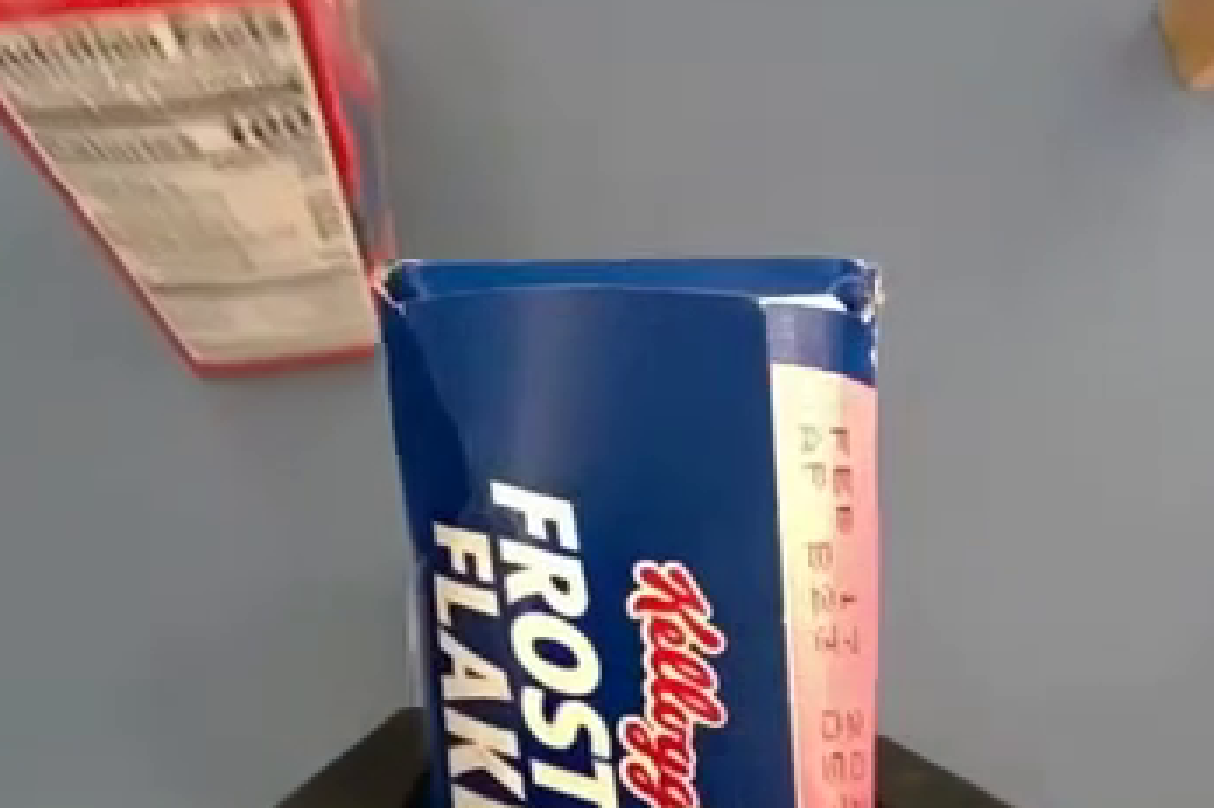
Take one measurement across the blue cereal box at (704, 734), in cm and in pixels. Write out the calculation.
Actual span ≈ 3.1 cm
Edges: (433, 740), (874, 731)
Span in pixels = √((874 - 433)² + (740 - 731)²) = 441 px
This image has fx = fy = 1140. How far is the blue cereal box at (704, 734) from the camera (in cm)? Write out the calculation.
Depth = focal length · actual span / span in pixels = 1140 · 3.1 / 441 = 8.0 cm
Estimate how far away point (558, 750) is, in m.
0.08
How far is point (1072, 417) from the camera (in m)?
0.22
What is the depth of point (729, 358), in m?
0.07
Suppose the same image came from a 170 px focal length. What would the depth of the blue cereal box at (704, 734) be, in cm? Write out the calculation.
Depth = focal length · actual span / span in pixels = 170 · 3.1 / 441 = 1.2 cm
